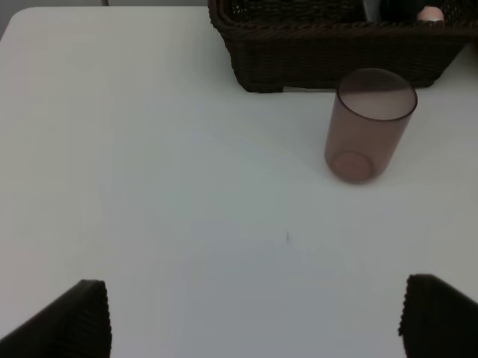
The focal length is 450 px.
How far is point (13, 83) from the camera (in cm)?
52.1
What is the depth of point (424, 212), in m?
0.42
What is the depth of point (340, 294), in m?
0.37
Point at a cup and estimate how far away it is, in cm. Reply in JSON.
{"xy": [369, 124], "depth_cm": 37.0}
